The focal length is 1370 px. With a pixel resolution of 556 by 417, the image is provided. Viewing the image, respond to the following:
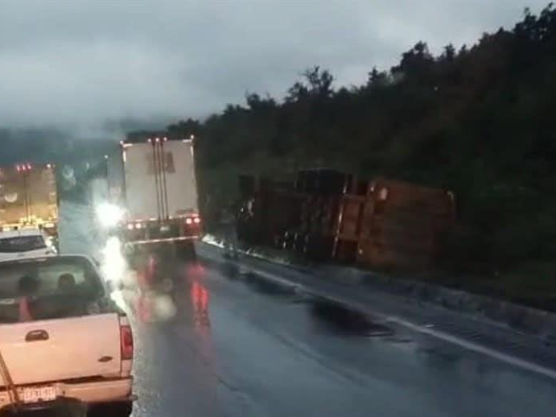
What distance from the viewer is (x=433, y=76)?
61.2m

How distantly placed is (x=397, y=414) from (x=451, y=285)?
11401 millimetres

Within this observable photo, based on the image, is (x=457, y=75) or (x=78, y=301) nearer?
(x=78, y=301)

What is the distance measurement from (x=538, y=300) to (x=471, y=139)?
77.3 feet

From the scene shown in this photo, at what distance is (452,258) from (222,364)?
40.1ft

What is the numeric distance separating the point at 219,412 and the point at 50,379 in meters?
1.90

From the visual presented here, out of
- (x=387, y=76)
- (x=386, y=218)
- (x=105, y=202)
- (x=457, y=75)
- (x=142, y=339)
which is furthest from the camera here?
(x=387, y=76)

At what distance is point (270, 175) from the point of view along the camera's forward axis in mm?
58500

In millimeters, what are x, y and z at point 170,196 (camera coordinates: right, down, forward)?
(-3081, -333, 39063)

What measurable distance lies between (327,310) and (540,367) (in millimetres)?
7743

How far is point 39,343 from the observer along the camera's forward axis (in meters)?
10.8

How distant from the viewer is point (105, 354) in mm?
11055

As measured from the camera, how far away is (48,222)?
5010 centimetres

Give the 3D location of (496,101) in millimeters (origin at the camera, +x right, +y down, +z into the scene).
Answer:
(7059, -3477, 44248)

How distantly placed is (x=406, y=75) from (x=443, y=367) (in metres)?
53.7

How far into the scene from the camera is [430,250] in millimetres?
27968

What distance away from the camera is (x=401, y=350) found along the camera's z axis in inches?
637

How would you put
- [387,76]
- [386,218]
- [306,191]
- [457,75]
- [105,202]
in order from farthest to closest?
[387,76], [457,75], [105,202], [306,191], [386,218]

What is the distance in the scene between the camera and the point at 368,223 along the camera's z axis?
29.0 metres

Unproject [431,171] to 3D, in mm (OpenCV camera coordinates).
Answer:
(4634, -1104, 41217)

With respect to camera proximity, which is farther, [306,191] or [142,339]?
[306,191]

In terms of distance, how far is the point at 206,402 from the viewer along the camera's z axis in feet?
42.2

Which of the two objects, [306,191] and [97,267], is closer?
[97,267]
